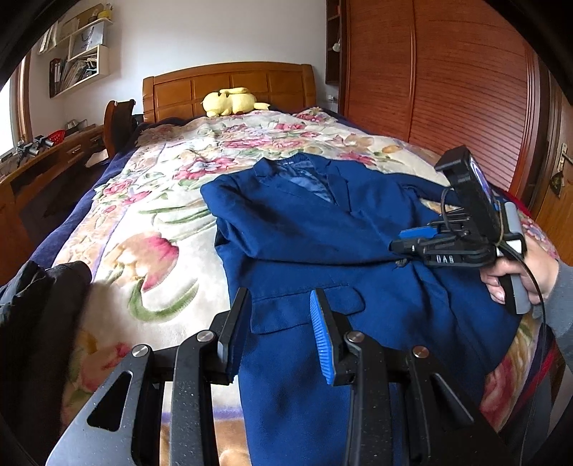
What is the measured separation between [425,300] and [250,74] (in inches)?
72.94

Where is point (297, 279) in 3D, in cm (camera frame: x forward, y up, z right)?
(26.3, -4.6, 1.9)

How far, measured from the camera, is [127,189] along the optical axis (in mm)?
554

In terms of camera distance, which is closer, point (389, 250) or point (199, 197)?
point (389, 250)

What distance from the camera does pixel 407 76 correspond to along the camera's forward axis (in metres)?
0.782

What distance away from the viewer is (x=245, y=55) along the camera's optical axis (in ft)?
4.291

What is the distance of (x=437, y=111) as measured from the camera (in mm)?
713

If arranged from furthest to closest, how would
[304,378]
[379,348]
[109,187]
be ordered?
[109,187], [304,378], [379,348]

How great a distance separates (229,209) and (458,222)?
1.031 ft

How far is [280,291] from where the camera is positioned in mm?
245

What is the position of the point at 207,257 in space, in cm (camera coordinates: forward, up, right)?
(30.9, -2.3, -10.7)

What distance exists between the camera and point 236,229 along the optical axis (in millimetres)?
314

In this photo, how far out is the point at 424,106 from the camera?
2.536 ft

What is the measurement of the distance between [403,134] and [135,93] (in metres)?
1.957

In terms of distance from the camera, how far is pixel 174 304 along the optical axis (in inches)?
9.55

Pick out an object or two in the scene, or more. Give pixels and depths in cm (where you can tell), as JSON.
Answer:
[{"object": "wooden wardrobe", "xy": [448, 90]}, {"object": "wooden desk", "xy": [47, 158]}, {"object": "dark blue suit jacket", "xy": [322, 229], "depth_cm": 34.5}, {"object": "black garment", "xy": [39, 305]}, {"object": "floral bedspread", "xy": [154, 215], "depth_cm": 40.7}, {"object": "yellow plush toy", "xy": [233, 101], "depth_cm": 125.3}]

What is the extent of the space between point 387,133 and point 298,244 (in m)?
1.202

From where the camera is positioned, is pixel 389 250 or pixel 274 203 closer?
pixel 389 250
